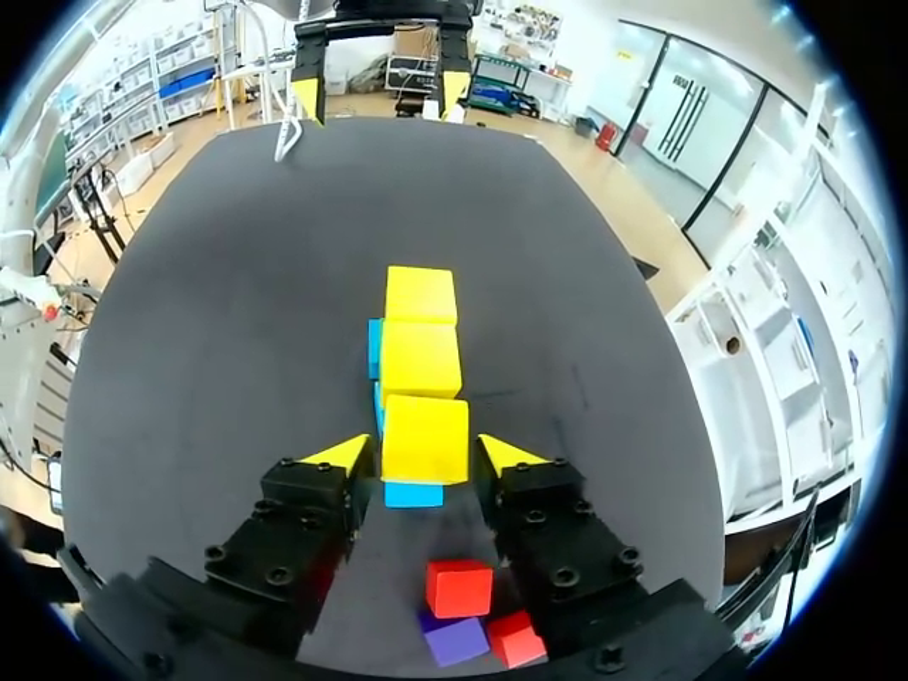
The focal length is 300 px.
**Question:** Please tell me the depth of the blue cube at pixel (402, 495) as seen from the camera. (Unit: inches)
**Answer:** 5.4 in

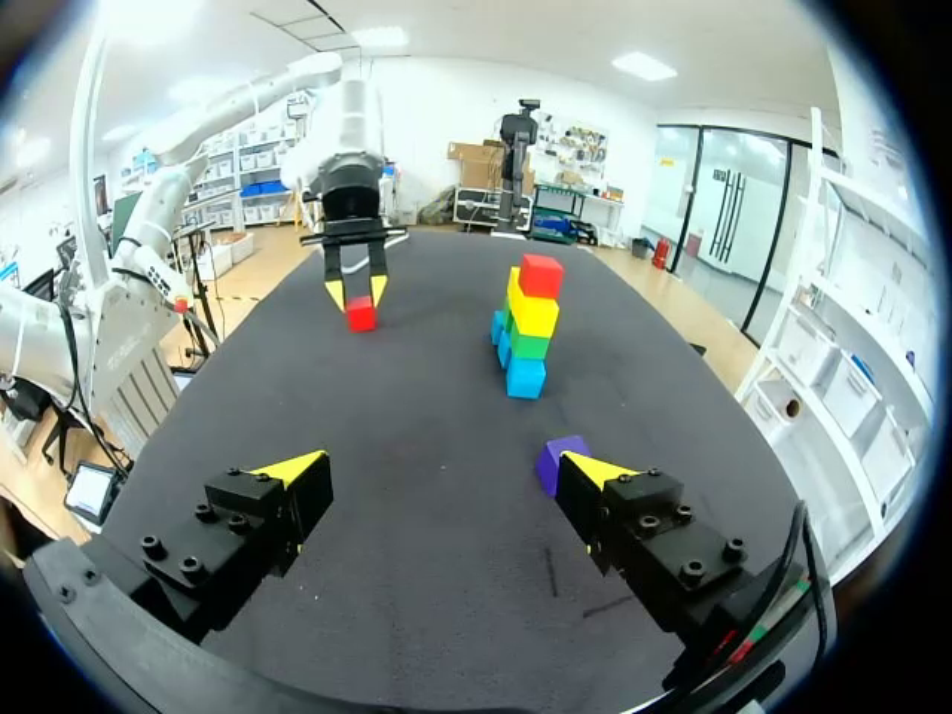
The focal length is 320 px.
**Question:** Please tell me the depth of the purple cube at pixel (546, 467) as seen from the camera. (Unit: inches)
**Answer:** 8.1 in

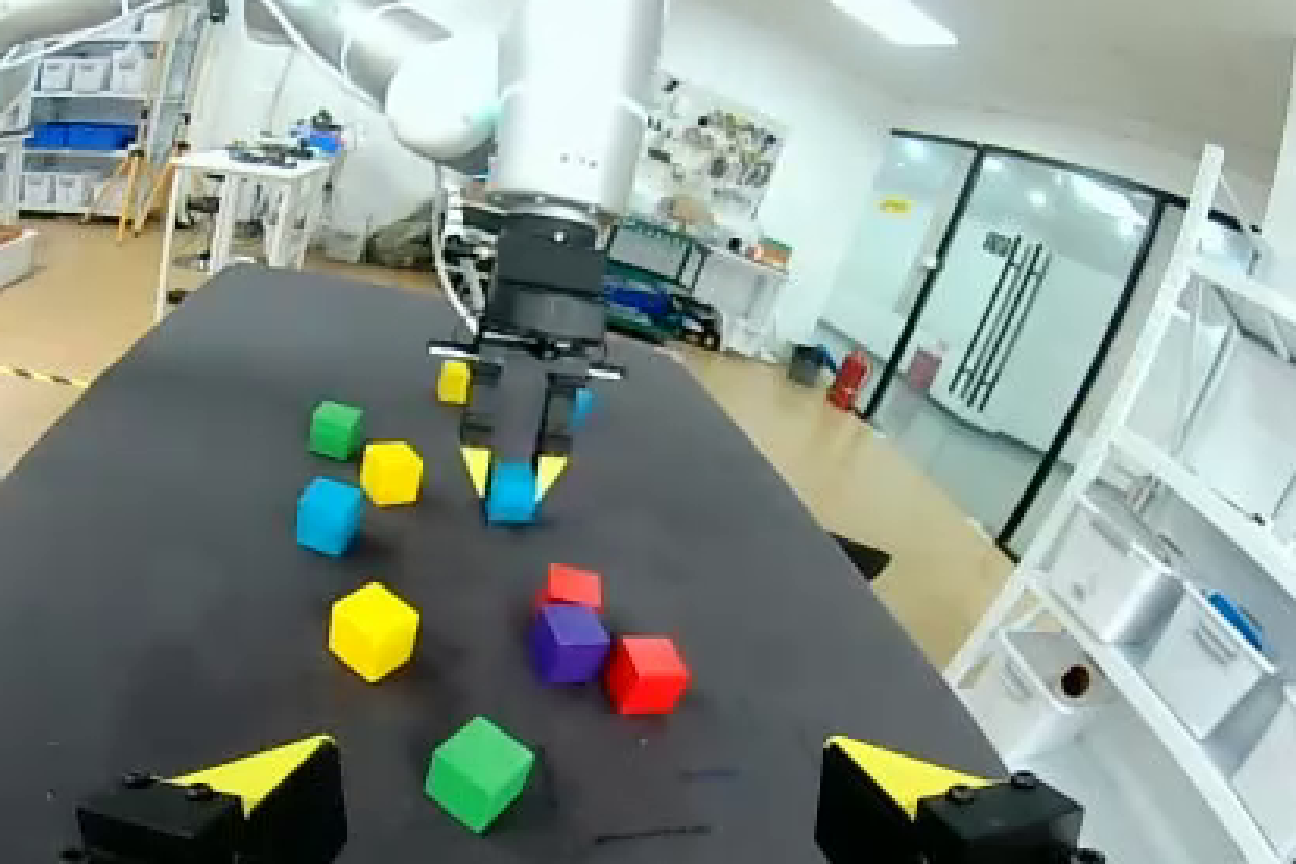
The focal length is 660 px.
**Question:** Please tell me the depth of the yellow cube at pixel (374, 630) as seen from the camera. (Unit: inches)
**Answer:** 11.2 in

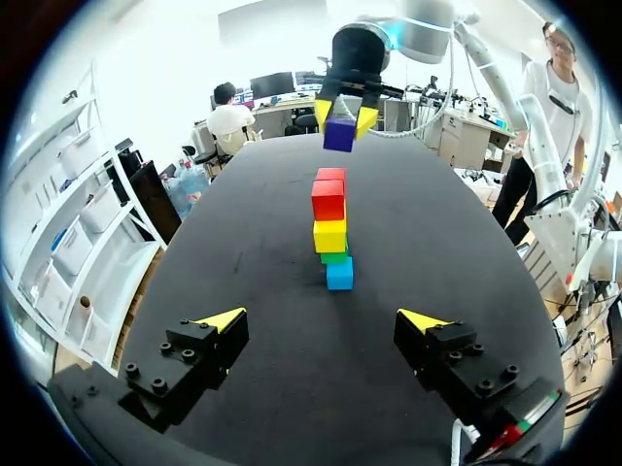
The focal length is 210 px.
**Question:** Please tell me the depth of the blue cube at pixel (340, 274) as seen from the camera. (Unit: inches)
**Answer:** 9.0 in

